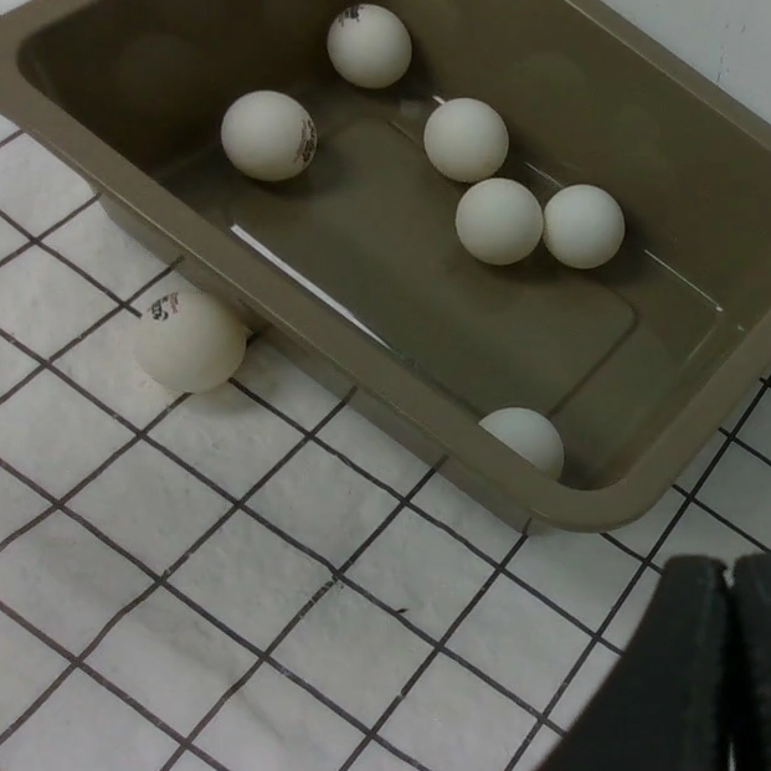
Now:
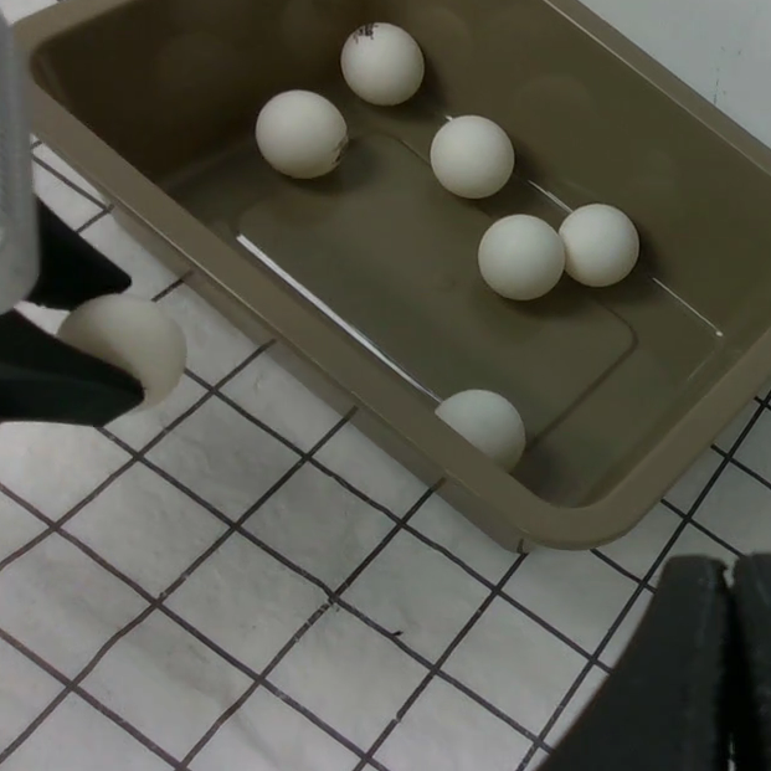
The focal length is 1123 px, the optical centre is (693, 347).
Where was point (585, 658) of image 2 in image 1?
[589, 636]
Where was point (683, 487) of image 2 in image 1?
[690, 470]
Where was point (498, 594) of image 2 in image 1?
[502, 572]
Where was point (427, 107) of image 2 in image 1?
[417, 88]
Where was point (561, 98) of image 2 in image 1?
[563, 77]
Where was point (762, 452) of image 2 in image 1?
[766, 432]
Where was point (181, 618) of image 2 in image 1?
[186, 596]
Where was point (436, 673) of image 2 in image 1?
[440, 650]
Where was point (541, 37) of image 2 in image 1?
[543, 15]
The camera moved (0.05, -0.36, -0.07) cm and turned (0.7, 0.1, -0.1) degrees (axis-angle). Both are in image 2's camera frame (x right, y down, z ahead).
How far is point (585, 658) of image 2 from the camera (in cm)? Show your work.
Match in image 1: (589, 636)
Lens distortion: small
Corrected for the turn = (589, 636) rotated by (-0.7, -0.1, 0.1) degrees = (586, 651)
Shift in y = 651 - 658 = -7 px, too small to triangulate
Depth ≈ 45.1 cm
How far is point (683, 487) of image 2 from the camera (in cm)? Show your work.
Match in image 1: (690, 470)
Lens distortion: small
Corrected for the turn = (690, 470) rotated by (-0.7, -0.1, 0.1) degrees = (688, 484)
Shift in x = 688 - 683 = 5 px, too small to triangulate
Depth ≈ 51.1 cm
